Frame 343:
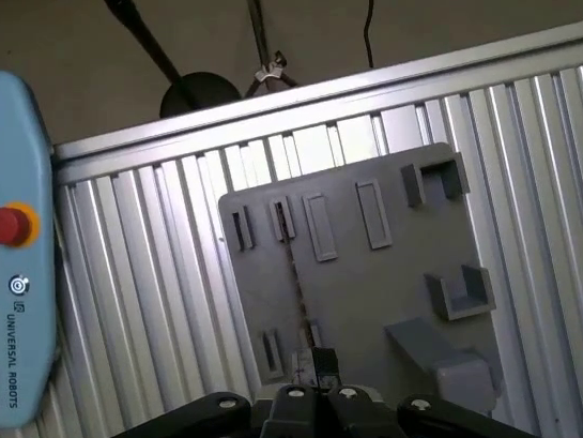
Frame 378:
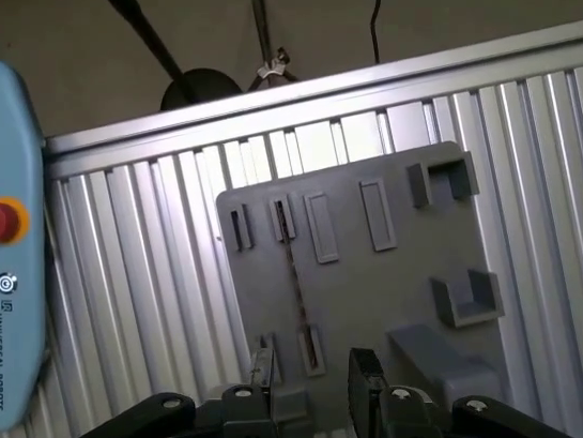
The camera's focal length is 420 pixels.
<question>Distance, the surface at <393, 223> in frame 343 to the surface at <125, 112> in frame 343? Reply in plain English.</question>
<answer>About 1011 mm, straight-line.</answer>
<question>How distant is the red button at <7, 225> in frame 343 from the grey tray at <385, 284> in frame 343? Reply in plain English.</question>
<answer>Straight line: 307 mm.</answer>
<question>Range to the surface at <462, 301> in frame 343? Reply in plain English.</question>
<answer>It's 352 mm away.</answer>
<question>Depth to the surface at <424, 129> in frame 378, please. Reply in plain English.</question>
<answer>The camera is 360 mm from the surface at <424, 129> in frame 378.</answer>
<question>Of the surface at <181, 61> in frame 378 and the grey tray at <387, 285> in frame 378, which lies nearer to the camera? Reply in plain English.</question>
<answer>Looks like the grey tray at <387, 285> in frame 378.</answer>
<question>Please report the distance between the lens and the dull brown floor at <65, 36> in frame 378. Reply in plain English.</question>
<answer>Close to 1156 mm.</answer>
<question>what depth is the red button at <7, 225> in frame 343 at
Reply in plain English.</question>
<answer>It's roughly 314 mm from the lens.</answer>
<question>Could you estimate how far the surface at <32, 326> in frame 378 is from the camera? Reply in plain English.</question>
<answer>Around 321 mm.</answer>
